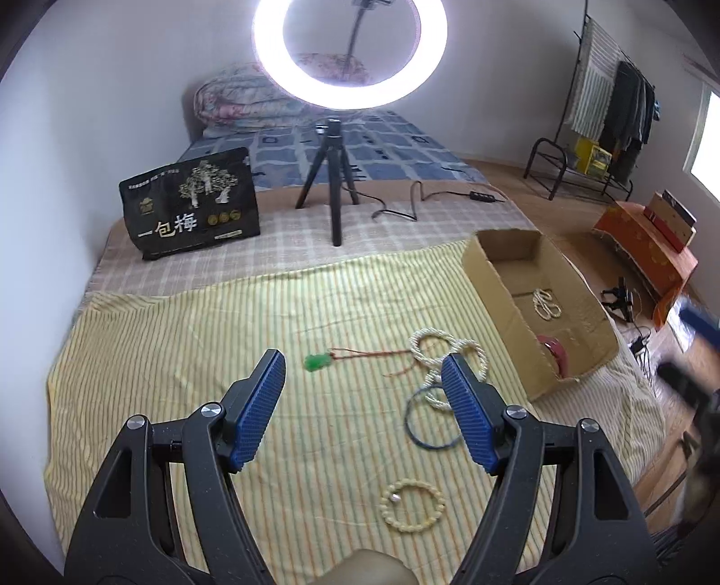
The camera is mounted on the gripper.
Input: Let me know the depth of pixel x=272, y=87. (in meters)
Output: about 0.832 metres
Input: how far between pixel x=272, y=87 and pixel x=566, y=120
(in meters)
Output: about 1.855 metres
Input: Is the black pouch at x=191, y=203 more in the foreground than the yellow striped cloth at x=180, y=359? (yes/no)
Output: no
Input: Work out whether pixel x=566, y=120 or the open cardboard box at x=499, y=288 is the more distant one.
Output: pixel x=566, y=120
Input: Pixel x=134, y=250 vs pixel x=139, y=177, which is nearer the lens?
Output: pixel x=139, y=177
